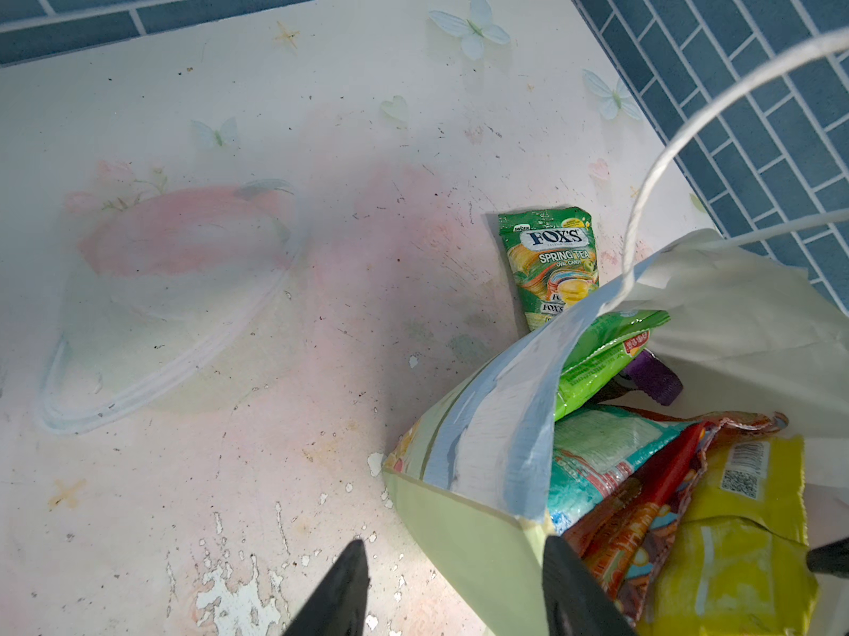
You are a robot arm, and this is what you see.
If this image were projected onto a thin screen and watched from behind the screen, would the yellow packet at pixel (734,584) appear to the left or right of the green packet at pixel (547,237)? Left.
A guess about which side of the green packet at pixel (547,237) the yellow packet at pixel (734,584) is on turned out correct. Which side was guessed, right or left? Right.
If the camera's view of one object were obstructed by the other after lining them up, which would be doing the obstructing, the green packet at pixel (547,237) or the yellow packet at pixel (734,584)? The yellow packet.
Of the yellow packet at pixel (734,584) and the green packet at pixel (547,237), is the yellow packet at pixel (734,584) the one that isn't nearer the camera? No.
